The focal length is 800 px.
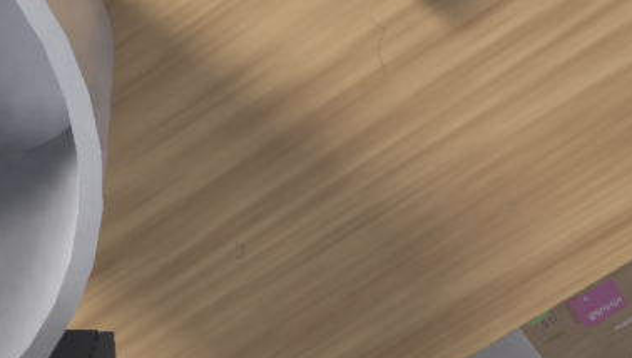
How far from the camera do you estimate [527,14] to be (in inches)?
8.36

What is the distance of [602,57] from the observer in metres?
0.218

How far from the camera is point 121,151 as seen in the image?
0.692 ft

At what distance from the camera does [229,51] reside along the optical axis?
0.206 metres

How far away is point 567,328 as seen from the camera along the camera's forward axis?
1133 millimetres

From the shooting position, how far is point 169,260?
0.728 ft

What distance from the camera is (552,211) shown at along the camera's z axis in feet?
0.756
